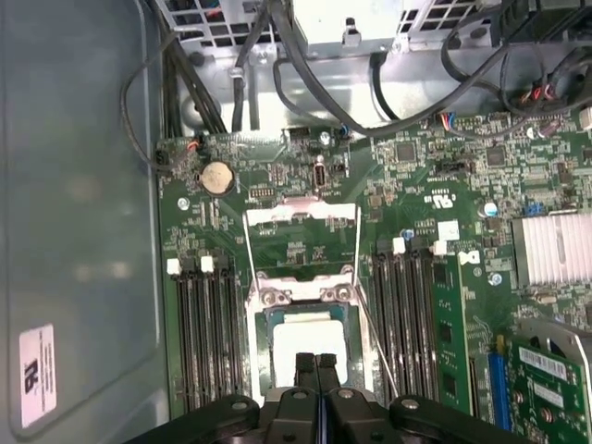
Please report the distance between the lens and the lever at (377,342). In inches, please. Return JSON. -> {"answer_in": 8.9}
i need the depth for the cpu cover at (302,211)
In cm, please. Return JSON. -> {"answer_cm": 23.2}
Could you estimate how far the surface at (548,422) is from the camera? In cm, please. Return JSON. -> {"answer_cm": 18.0}
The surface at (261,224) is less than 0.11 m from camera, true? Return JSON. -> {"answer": false}
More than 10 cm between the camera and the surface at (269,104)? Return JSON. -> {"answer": true}
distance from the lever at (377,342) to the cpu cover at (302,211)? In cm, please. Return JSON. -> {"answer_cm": 9.4}
